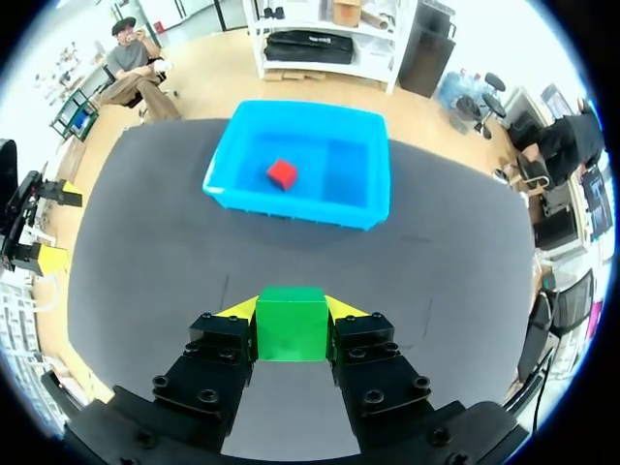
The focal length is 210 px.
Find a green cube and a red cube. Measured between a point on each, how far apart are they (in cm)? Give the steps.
Green cube: at (292, 314), depth ≈ 8.8 cm
Red cube: at (283, 173), depth ≈ 27.7 cm
Gap across the image ≈ 11.4 cm
Depth gap = 27.7 - 8.8 = 18.9 cm
Distance = √(gap across the image² + depth gap²) = √(11.4² + 18.9²) = 22.1 cm
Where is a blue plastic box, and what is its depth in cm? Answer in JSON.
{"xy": [336, 145], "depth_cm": 32.2}
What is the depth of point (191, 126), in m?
0.366
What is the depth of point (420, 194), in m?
0.297
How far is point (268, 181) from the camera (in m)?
0.309
